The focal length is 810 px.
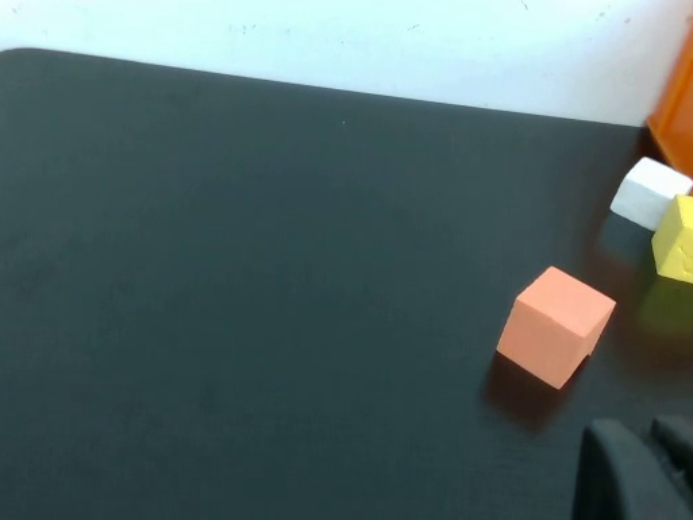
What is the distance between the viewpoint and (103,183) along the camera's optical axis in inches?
18.84

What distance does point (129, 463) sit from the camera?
32.8cm

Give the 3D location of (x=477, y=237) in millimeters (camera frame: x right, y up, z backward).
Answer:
(80, 14, -503)

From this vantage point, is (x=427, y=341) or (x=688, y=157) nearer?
(x=427, y=341)

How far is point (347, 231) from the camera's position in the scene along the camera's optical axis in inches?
18.98

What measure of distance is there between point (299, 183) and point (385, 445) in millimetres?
208

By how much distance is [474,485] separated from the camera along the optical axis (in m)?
0.352

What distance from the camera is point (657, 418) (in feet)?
1.314

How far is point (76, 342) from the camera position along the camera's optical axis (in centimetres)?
37.5

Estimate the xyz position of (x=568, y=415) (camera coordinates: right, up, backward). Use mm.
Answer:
(106, -75, -396)

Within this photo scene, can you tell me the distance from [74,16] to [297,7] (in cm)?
15.8

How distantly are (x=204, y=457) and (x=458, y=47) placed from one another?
392 mm

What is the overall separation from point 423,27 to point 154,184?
24.0 centimetres

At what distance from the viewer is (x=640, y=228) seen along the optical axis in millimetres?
543

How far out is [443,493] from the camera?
34.6 cm

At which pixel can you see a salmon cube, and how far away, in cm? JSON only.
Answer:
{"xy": [554, 324], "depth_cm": 39.2}

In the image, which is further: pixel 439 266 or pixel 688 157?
pixel 688 157

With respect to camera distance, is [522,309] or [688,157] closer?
[522,309]
